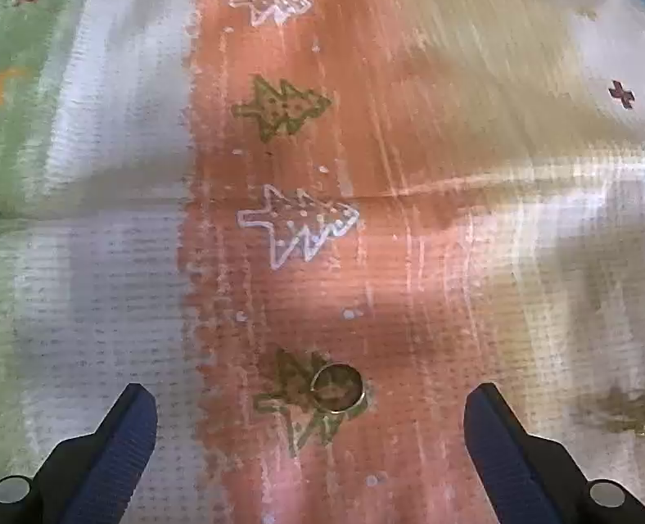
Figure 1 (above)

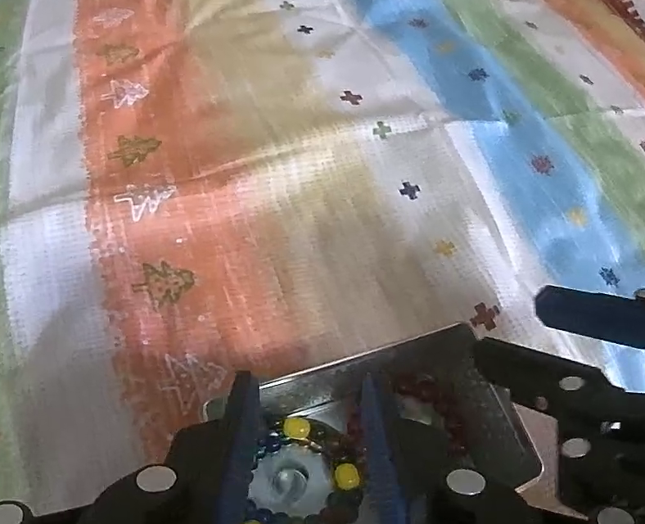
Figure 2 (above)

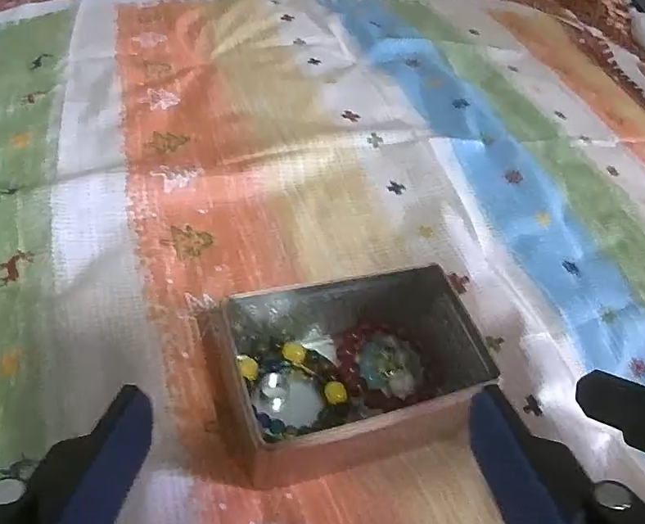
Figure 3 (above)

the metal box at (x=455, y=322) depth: 30 centimetres
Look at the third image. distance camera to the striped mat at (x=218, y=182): 41 centimetres
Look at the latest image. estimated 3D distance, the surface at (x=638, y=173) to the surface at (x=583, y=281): 27 centimetres
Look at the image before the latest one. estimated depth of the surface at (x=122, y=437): 24 centimetres
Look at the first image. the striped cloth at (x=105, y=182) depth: 19 centimetres
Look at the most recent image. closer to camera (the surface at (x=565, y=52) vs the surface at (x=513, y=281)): The surface at (x=513, y=281)
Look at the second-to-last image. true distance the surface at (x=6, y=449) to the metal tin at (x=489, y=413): 26 centimetres
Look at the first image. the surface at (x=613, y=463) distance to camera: 17 centimetres
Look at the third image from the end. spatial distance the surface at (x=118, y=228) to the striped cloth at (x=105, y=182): 3 centimetres
